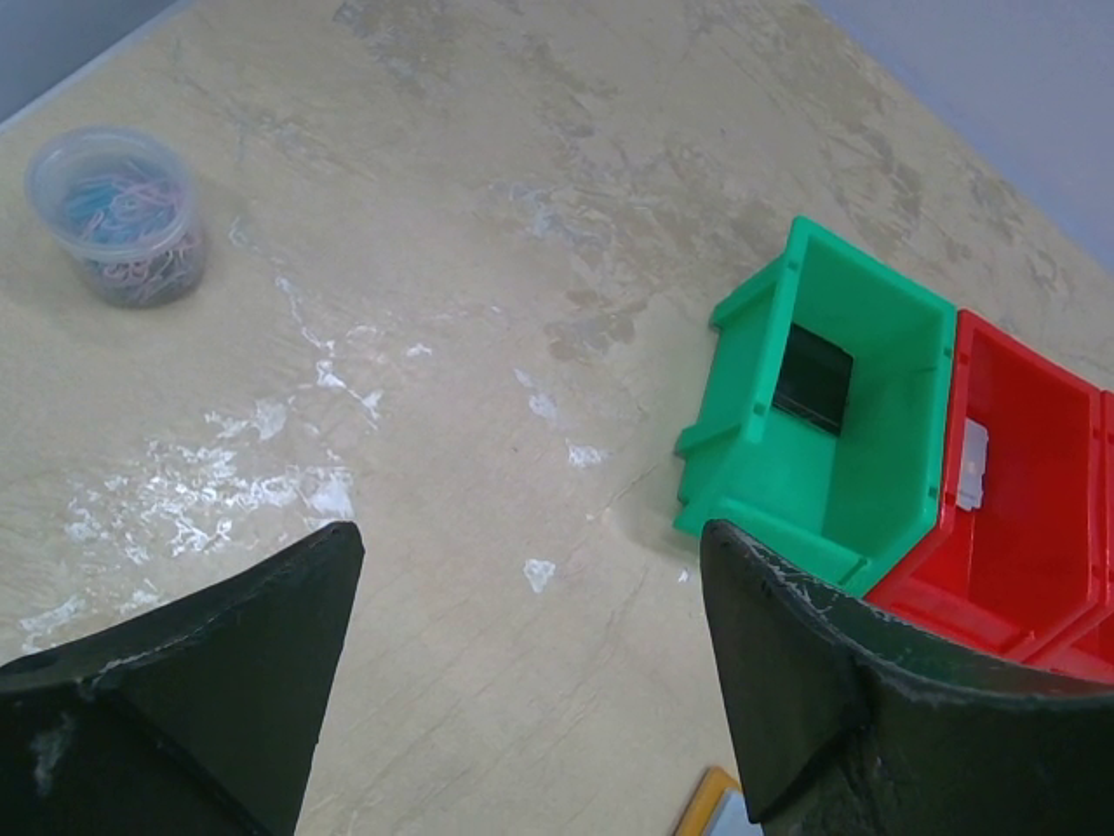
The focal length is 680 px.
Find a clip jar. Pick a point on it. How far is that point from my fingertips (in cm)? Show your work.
Where the fingertips would meet: pixel (528, 538), depth ≈ 14.8 cm
Clip jar: pixel (122, 213), depth ≈ 28.7 cm
Ahead = object depth - fingertip depth = 28.7 - 14.8 = 13.9 cm
Right of the fingertips ≈ -18.2 cm
Down from the fingertips ≈ -11.5 cm
Total distance = √(ahead² + right² + down²) = √(13.9² + (-18.2)² + (-11.5)²) = 25.6 cm
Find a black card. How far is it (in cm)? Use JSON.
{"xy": [813, 378], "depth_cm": 44.1}
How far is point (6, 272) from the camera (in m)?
0.304
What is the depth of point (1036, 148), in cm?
56.5
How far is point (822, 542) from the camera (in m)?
0.365
